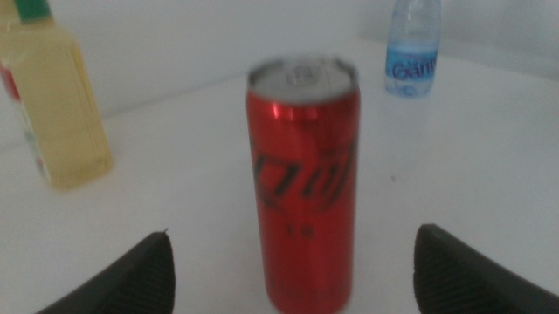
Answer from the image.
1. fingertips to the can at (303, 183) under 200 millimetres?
Yes
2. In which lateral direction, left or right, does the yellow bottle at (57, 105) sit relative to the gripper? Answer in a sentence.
From the hand's current position, the yellow bottle at (57, 105) is to the left.
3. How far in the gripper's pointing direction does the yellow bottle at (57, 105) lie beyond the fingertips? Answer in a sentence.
Along the gripper's pointing direction, the yellow bottle at (57, 105) lies ahead of the fingertips by 22.7 centimetres.
